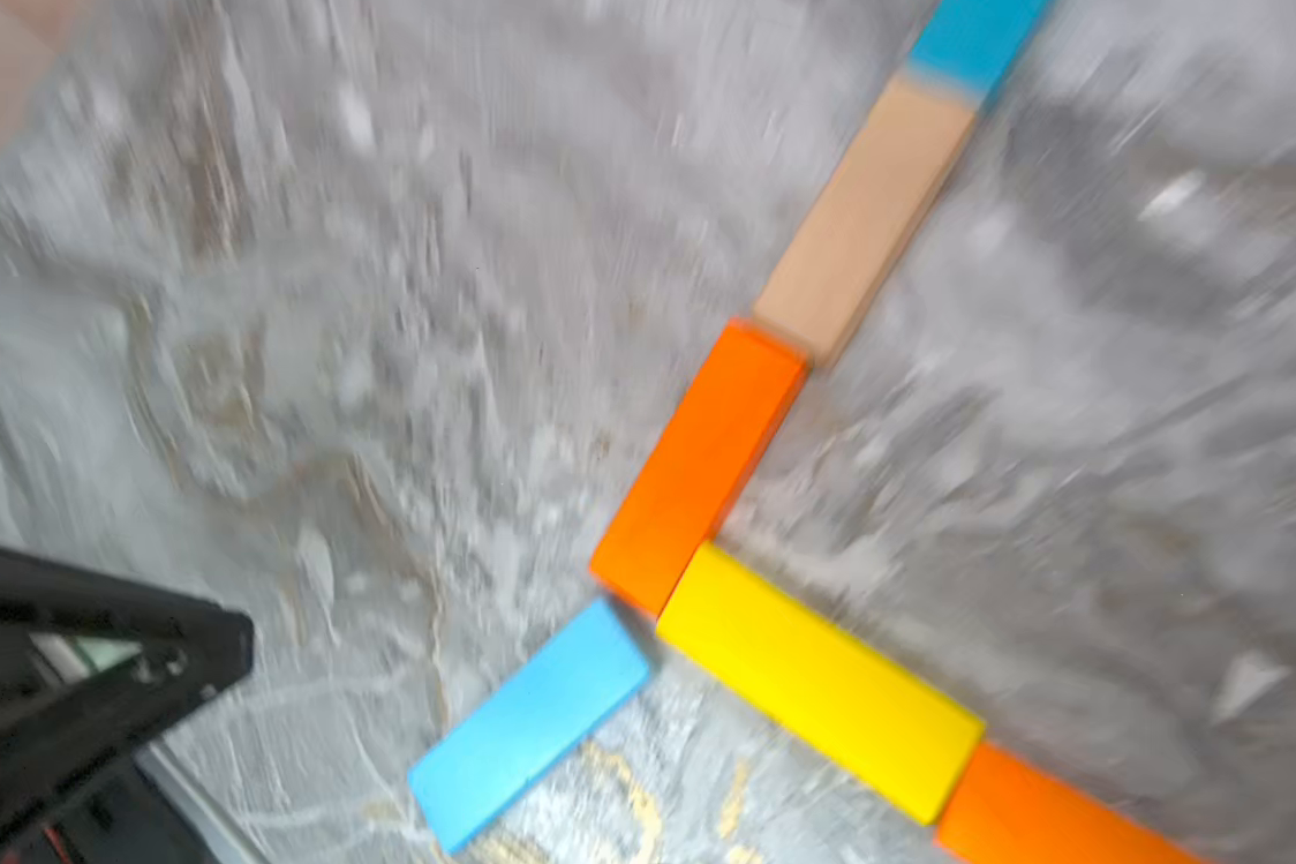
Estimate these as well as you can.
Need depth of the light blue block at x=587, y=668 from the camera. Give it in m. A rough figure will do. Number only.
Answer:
0.24
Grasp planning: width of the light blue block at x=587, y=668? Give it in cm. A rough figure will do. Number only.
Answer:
3
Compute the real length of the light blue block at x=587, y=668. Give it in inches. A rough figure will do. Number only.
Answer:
3
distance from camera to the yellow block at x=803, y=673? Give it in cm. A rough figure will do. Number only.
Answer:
22
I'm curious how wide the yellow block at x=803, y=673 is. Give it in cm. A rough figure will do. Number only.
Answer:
3
